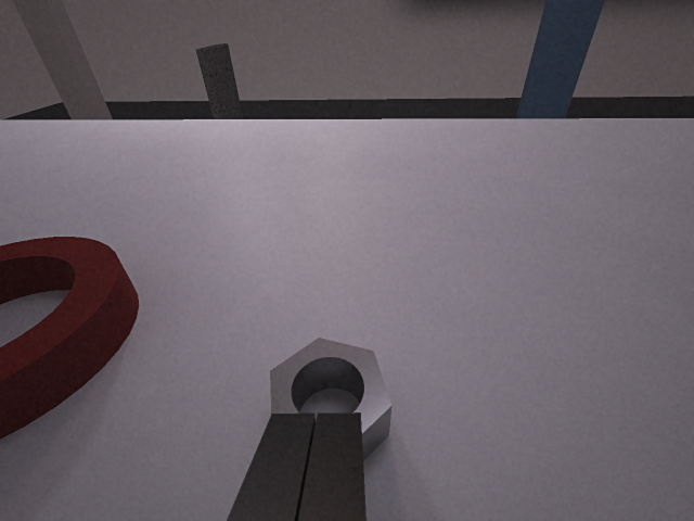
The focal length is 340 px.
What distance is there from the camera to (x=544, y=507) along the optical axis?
10.3 cm

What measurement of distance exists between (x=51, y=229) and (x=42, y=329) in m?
0.155

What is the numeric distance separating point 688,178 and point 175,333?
0.401m

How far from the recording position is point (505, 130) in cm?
40.0

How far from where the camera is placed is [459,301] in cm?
17.5

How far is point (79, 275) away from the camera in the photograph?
0.535 ft

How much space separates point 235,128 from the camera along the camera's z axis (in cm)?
44.4

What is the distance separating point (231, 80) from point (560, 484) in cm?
249.7

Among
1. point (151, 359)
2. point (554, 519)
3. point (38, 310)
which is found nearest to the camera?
point (554, 519)

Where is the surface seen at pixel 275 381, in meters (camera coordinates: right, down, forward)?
(-0.025, 0.042, 0.117)

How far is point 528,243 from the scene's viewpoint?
0.702 feet

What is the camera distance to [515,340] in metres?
0.154

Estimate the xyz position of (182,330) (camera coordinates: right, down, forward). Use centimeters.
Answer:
(-8.0, 3.4, 16.5)

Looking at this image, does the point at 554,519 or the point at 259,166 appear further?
the point at 259,166

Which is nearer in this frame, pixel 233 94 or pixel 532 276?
pixel 532 276

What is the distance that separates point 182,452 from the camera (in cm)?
11.9

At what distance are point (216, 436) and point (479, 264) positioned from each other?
0.160m
